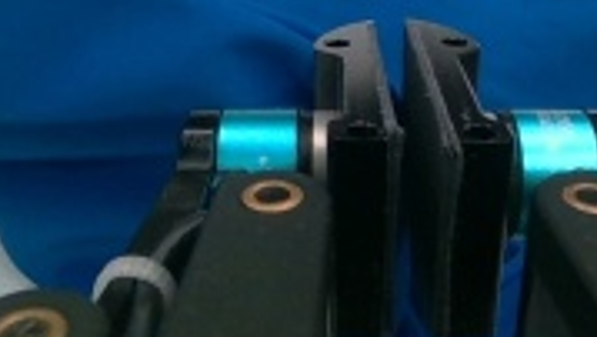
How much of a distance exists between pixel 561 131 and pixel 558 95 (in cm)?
12.8

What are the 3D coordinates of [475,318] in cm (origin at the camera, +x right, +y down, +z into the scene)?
(2.3, 1.9, 9.5)

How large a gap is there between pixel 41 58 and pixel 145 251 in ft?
0.287

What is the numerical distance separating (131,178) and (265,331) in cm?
12.1

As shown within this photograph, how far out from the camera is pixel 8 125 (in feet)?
0.500

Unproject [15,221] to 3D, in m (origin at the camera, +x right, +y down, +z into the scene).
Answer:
(-0.065, 0.012, 0.171)

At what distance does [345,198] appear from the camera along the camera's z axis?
3.53 inches

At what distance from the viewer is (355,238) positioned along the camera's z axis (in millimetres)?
92

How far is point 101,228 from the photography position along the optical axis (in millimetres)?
170

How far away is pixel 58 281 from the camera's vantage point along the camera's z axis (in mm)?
167

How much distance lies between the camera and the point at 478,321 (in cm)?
9.6

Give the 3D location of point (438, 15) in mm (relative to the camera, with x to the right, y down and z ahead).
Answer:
(44, -48, 223)

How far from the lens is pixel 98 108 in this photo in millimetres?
156

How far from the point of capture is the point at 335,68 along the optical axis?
0.110 m

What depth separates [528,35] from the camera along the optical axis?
0.727 feet
